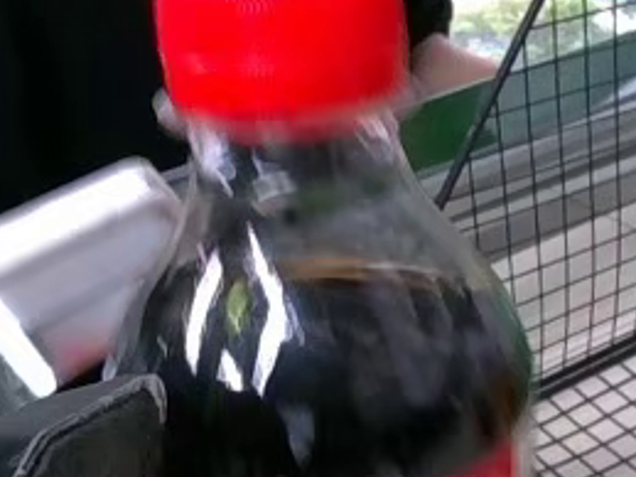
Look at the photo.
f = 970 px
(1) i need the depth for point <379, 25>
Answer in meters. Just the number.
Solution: 0.13
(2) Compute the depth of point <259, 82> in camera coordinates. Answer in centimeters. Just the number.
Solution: 12
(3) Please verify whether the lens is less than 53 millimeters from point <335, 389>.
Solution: No
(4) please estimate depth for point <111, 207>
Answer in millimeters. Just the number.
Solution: 158
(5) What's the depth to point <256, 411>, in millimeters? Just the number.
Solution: 128
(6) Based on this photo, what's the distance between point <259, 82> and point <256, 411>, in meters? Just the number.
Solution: 0.04
